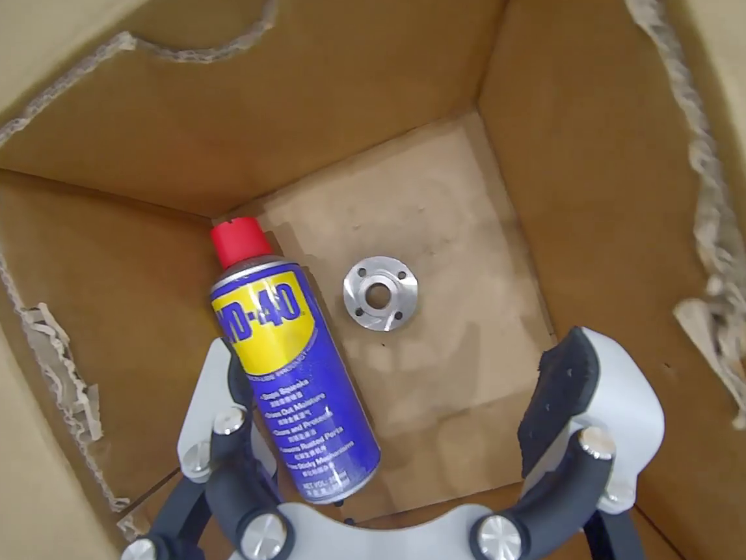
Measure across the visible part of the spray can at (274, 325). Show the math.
Physical size: about 19.6 cm
Endpoints: (230, 221), (346, 497)
Apparent size = sqrt((346 - 230)^2 + (497 - 221)^2) = 299 px
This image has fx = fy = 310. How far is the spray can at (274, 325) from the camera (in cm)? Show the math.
Distance = focal length * physical size / apparent size = 310 * 19.6 / 299 = 20.3 cm
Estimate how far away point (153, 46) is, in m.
0.094
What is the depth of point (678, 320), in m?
0.106
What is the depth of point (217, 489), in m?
0.070
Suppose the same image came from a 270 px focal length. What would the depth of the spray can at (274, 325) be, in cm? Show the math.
Distance = focal length * physical size / apparent size = 270 * 19.6 / 299 = 17.7 cm
